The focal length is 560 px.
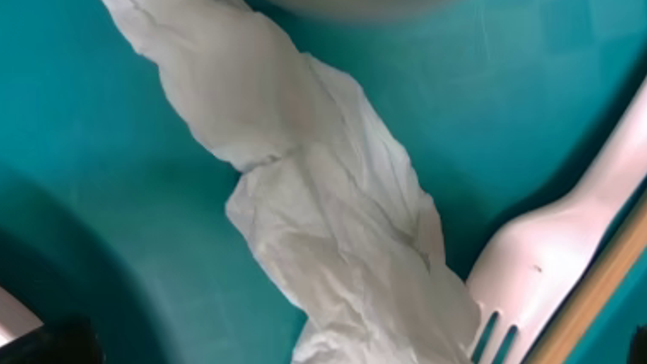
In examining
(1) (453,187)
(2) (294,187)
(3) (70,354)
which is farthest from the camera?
(1) (453,187)

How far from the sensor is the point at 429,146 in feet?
0.426

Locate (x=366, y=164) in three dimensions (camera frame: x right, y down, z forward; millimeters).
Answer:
(9, -4, 119)

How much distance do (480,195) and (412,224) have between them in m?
0.021

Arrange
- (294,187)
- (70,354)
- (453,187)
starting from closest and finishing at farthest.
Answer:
(70,354)
(294,187)
(453,187)

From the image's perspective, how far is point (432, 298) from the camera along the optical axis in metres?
0.115

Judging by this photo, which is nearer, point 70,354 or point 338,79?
point 70,354

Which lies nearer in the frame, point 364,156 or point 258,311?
point 364,156

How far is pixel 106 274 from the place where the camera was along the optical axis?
13.9 cm

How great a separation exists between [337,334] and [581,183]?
67 mm

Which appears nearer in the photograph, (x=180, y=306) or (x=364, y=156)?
(x=364, y=156)

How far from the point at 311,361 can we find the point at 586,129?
0.273 ft

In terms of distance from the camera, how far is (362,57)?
12.4 cm

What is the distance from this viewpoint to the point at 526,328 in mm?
139

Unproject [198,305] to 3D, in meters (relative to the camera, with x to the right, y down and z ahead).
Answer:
(-0.030, 0.030, 0.142)

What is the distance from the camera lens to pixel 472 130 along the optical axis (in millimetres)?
129

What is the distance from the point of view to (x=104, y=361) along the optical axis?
0.479 feet

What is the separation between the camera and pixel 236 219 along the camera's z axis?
0.399 ft

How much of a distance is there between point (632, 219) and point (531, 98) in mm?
41

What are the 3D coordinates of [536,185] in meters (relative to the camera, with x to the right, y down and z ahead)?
(0.052, 0.001, 0.132)

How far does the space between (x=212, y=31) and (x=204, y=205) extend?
0.141ft

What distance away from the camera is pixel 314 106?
114 millimetres
